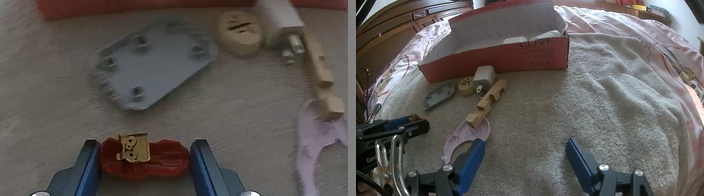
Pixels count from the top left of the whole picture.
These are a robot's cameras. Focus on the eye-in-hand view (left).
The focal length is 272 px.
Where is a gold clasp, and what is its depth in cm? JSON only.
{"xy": [145, 159], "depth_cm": 11.0}
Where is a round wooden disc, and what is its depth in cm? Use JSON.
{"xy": [240, 33], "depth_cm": 15.9}
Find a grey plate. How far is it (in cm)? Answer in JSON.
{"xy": [154, 64], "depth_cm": 15.1}
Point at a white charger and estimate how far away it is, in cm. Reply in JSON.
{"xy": [279, 17], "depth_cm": 15.3}
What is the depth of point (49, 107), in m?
0.14
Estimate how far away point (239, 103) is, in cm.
14.6
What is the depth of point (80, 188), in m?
0.09
